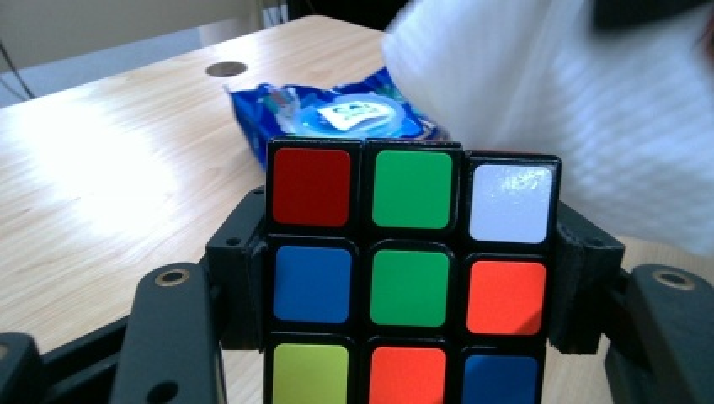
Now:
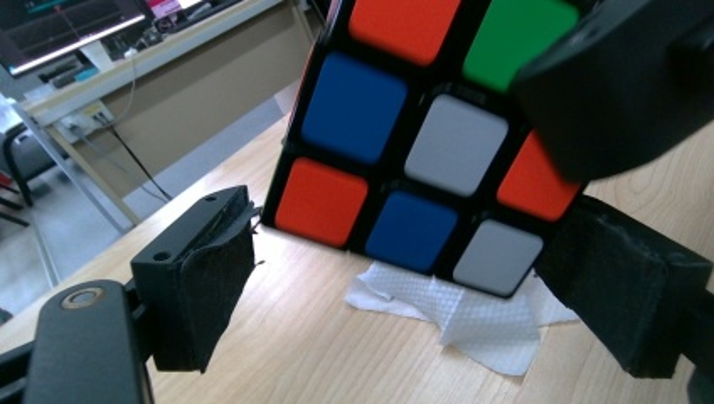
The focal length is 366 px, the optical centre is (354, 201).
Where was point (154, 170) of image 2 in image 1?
[21, 64]
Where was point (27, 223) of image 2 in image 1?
out of view
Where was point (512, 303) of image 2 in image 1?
hidden
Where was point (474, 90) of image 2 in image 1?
moved
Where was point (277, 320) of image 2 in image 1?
[163, 258]
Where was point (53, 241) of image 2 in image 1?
out of view
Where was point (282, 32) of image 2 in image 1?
out of view
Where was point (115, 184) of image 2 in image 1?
out of view
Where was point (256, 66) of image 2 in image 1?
out of view
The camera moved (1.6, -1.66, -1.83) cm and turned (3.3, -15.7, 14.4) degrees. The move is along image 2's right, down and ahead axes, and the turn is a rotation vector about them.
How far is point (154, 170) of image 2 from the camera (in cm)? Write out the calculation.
Match in image 1: (21, 64)
Lens distortion: small
Corrected for the turn = (21, 64) rotated by (-3.3, 15.7, -14.4) degrees = (157, 169)
Shift in x = 157 - 154 = 3 px, too small to triangulate
Depth by eye ≈ 146.6 cm
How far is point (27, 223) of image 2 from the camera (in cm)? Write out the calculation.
Match in image 1: out of view, so can't triangulate
Depth by eye ≈ 248.5 cm
